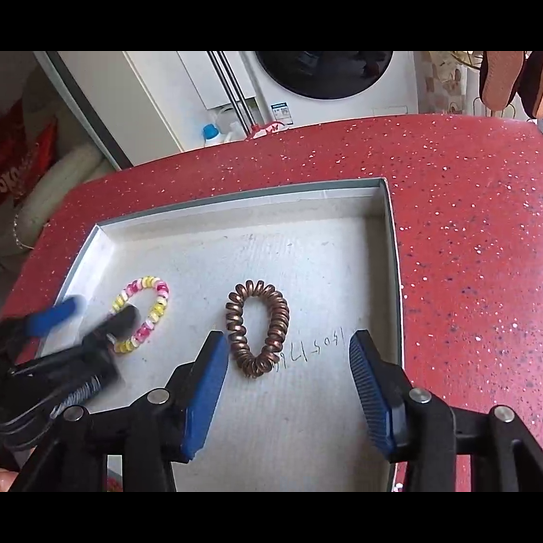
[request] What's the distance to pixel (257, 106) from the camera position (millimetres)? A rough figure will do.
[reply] 1106
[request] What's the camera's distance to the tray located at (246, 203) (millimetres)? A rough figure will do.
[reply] 226
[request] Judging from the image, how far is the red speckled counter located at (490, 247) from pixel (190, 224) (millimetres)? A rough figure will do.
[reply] 240
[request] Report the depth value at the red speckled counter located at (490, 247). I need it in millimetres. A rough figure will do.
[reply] 165
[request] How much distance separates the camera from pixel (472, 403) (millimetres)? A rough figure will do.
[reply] 123
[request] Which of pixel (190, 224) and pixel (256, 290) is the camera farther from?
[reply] pixel (190, 224)
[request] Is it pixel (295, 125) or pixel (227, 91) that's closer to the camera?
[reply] pixel (227, 91)
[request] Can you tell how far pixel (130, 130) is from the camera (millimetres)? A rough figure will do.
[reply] 939
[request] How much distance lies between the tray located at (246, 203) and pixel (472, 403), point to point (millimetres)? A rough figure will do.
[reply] 204
